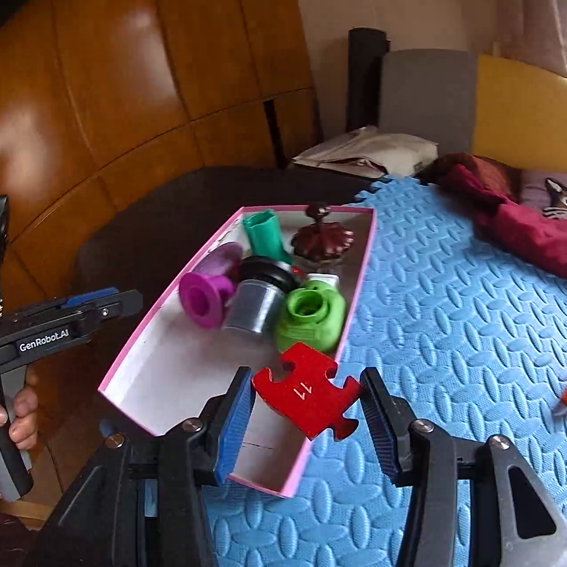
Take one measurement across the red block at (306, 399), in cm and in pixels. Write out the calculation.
Real size ≈ 3.1 cm
Endpoints: (290, 420), (336, 363)
Size in pixels = √((336 - 290)² + (420 - 363)²) = 73 px
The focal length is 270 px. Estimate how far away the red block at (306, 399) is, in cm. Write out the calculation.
Depth = focal length · real size / size in pixels = 270 · 3.1 / 73 = 11.5 cm
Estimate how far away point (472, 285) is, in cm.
23.9
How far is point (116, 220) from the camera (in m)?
0.657
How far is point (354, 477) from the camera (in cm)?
14.6
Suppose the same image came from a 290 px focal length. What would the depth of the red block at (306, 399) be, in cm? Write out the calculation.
Depth = focal length · real size / size in pixels = 290 · 3.1 / 73 = 12.3 cm
